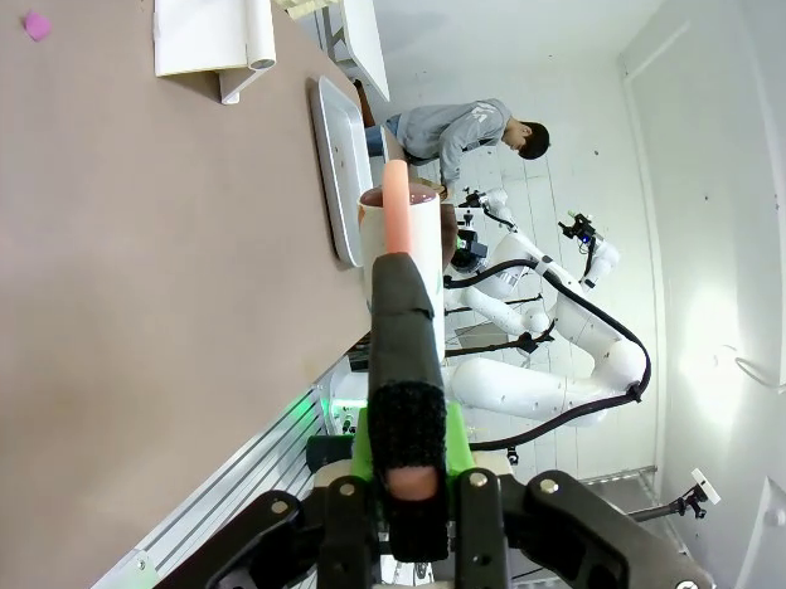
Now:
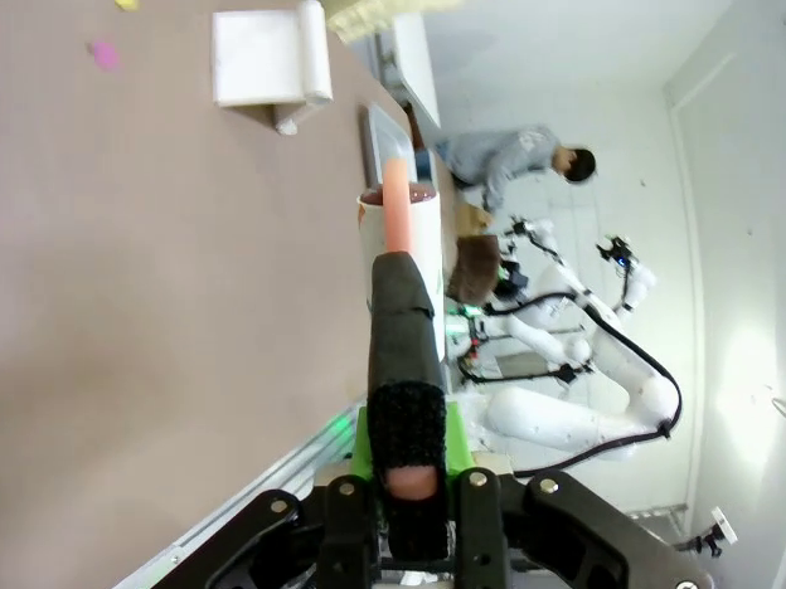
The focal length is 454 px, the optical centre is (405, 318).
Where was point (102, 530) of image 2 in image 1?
[60, 540]
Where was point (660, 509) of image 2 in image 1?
[629, 471]
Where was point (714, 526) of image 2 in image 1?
[695, 487]
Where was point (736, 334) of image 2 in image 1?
[696, 297]
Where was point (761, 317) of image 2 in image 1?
[721, 280]
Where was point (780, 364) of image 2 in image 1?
[742, 326]
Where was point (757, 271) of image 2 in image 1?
[715, 235]
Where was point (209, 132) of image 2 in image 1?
[150, 106]
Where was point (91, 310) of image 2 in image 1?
[29, 300]
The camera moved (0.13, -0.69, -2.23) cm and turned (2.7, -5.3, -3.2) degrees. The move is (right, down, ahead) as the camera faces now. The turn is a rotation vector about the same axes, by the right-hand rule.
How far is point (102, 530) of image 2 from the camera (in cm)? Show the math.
In image 1: (60, 540)
Lens distortion: too large to triangulate
Depth by eye ≈ 22.3 cm
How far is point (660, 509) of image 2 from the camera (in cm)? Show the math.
In image 1: (629, 471)
Lens distortion: too large to triangulate
Depth by eye ≈ 393.0 cm
